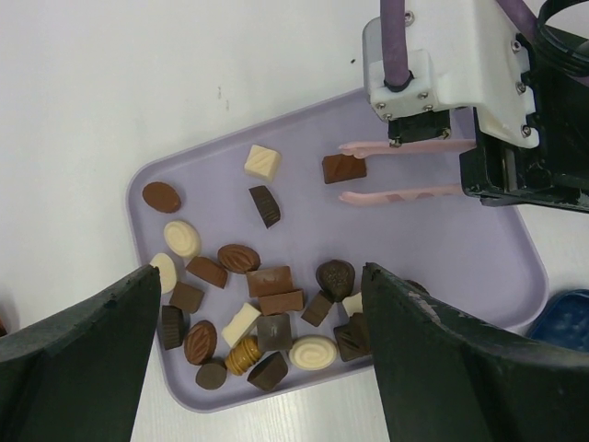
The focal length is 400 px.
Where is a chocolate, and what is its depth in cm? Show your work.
Location: (262, 197)
Opposite edges: (257, 187), (275, 223)
Size in the image = √((275 - 257)² + (223 - 187)²) = 40 px
Actual size ≈ 3.4 cm
Distance from the camera = focal length × actual size / size in the image = 400 × 3.4 / 40 = 34.0 cm
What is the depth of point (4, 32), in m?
0.439
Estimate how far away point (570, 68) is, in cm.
16.4
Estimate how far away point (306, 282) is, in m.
0.329
